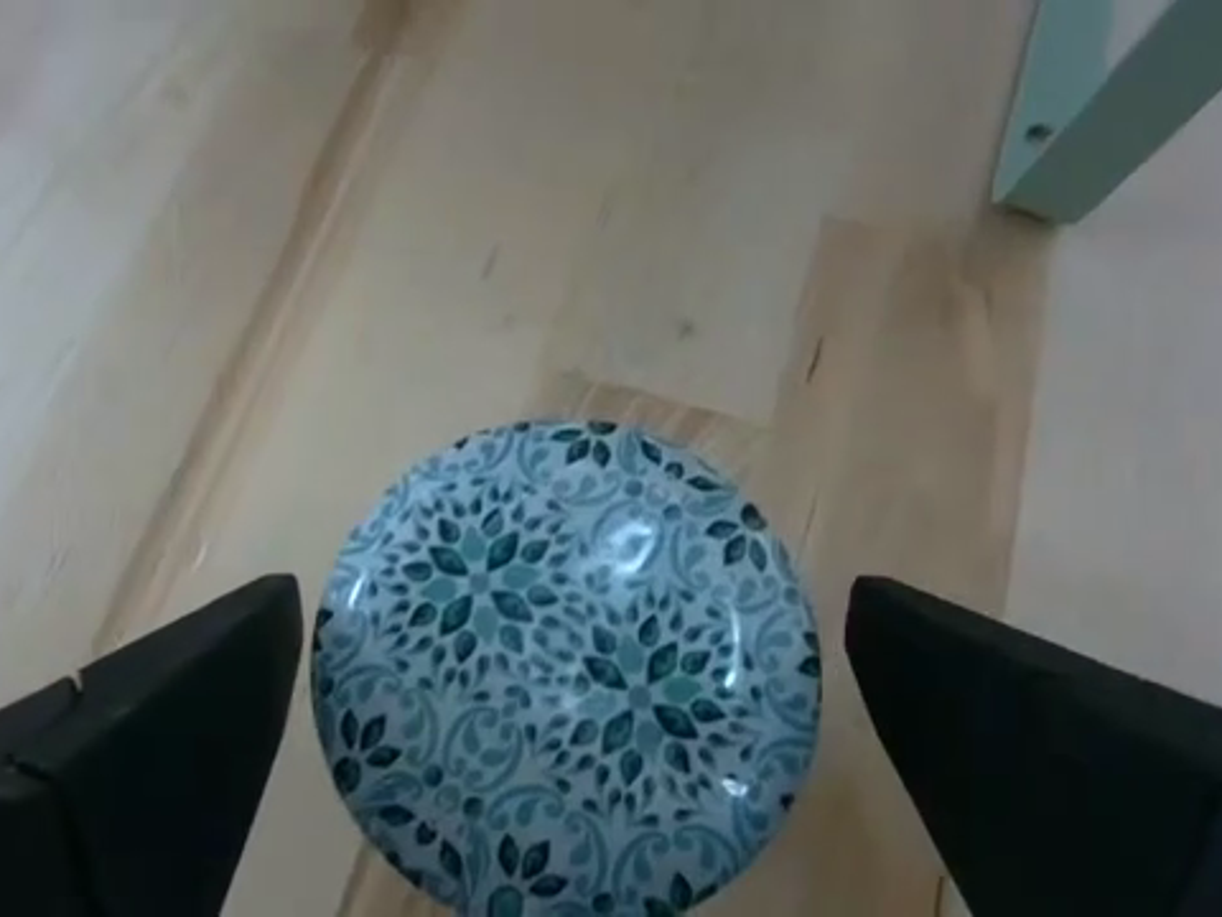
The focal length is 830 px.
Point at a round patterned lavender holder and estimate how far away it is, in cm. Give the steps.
Location: (566, 666)
Edge pixels: (314, 669), (818, 669)
Span in the image = 818 - 314 = 504 px
True span ≈ 6.3 cm
Depth = focal length · true span / span in the image = 830 · 6.3 / 504 = 10.4 cm
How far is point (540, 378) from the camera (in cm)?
15.4
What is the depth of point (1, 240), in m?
0.171
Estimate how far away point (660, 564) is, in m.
0.104
